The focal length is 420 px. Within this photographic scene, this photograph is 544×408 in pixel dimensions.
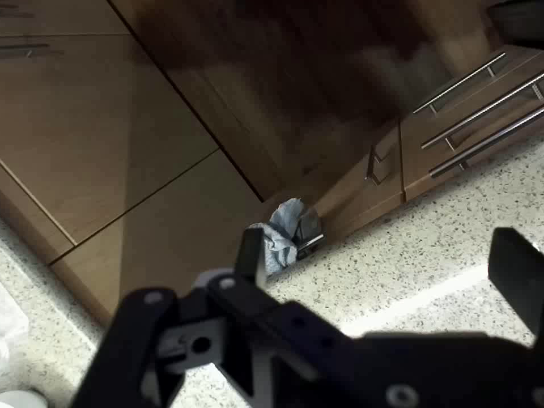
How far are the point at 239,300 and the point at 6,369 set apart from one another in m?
0.79

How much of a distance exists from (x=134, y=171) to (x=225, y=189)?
1.060ft

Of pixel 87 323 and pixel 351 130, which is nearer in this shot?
pixel 87 323

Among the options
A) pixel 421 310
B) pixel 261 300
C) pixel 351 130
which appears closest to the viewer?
pixel 261 300

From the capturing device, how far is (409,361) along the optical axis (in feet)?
0.28

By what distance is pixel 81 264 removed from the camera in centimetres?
71.7

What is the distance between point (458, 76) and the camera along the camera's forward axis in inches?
43.77

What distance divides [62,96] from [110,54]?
28.6 cm

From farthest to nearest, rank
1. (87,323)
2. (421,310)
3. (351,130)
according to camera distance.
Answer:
(351,130), (87,323), (421,310)

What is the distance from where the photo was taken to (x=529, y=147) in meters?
0.38

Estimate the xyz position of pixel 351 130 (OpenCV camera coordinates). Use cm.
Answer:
(24.7, -22.7, 127.3)

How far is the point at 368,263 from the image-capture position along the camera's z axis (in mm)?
470

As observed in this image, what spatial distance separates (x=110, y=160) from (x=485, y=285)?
2.502 feet

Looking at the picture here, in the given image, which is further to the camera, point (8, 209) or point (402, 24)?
point (402, 24)

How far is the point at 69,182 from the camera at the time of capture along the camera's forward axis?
2.585 feet

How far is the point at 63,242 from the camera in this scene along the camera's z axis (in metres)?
0.71

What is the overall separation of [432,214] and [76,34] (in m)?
1.00

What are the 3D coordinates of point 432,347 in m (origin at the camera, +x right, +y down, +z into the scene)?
(0.036, 0.032, 0.090)

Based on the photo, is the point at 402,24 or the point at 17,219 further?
the point at 402,24

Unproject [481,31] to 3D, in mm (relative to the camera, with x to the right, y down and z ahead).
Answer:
(563, -464, 1081)

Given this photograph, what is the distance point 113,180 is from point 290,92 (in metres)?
0.63

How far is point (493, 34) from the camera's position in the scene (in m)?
1.07

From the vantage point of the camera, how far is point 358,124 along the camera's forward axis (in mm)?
1261
